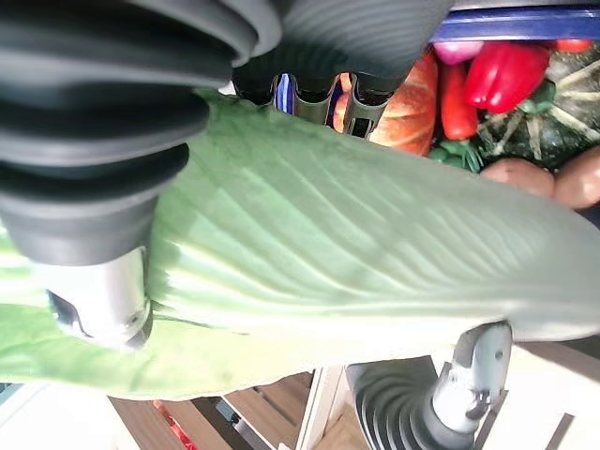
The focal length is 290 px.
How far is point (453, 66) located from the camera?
38.9 centimetres

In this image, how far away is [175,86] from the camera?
0.172 ft

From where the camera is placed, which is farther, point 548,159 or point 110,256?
point 548,159

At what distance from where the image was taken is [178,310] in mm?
93

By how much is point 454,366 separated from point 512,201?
0.072m

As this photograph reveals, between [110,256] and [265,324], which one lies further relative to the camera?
[265,324]

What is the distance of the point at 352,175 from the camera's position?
0.091 m

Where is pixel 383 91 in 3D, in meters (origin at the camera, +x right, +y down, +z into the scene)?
(0.036, -0.053, 0.109)

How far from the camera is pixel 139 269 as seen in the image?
0.249 feet

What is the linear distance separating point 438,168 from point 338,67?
5.0cm

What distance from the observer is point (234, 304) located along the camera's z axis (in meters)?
0.090

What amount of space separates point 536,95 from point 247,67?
0.443 m

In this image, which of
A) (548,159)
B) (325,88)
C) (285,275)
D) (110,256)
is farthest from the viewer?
(548,159)

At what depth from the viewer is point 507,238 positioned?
10.5cm

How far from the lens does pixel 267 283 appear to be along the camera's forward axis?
87 millimetres

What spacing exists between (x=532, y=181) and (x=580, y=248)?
1.285 feet

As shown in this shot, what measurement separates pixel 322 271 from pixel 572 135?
49.5cm

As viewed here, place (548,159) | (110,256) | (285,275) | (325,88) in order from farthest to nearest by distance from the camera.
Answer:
(548,159) → (325,88) → (285,275) → (110,256)

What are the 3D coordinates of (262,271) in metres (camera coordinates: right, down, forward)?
(-0.006, 0.010, 0.086)

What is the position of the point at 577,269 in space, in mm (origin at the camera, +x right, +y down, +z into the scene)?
(112, 12, 114)

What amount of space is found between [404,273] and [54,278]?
0.091 meters

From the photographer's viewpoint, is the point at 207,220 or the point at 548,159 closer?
the point at 207,220

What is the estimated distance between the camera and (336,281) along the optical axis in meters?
0.088
